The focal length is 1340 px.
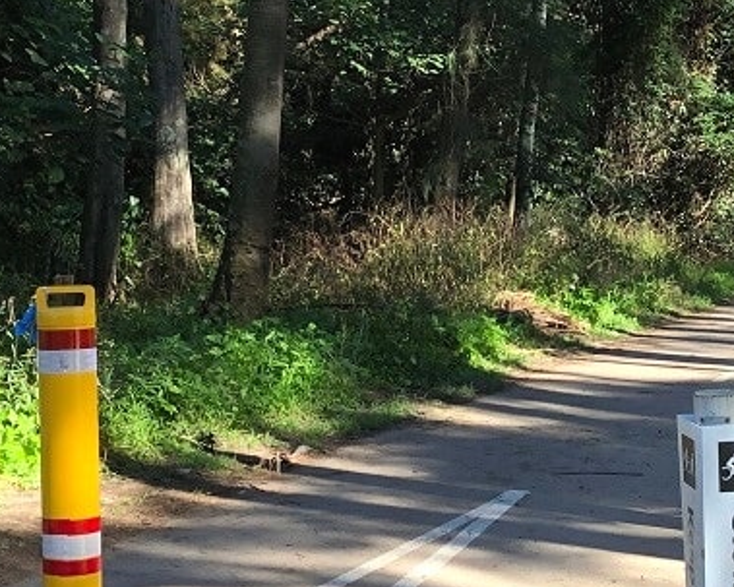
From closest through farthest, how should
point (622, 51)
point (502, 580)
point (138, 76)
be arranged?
point (502, 580), point (138, 76), point (622, 51)

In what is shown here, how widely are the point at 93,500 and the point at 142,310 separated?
10.4m

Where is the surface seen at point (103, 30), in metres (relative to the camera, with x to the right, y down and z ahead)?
(-3.41, -3.42, 17.71)

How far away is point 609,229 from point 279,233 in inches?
220

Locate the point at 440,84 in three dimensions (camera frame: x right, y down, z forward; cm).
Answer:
(123, -349, 2229)

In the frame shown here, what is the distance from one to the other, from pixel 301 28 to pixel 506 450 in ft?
48.2

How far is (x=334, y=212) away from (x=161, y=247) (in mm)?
4593

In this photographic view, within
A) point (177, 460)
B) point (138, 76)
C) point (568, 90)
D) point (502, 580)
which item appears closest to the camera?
point (502, 580)

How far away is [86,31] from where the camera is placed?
18.8 m

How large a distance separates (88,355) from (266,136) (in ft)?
31.0

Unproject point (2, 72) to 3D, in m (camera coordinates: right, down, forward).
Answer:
(-4.89, -2.98, 18.50)

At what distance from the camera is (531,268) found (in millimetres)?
18971

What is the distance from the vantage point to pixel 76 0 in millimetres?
20382

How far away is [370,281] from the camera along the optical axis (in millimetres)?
16012

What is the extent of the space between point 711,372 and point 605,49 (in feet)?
54.2

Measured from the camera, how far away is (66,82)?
17.7 m

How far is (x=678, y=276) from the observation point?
2354 centimetres

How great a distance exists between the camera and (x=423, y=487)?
8682mm

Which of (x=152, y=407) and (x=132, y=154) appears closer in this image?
(x=152, y=407)

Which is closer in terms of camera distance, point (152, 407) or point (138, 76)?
point (152, 407)

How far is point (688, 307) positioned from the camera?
21.6m

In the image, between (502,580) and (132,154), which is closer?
(502,580)

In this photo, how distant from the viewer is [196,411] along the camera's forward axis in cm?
997
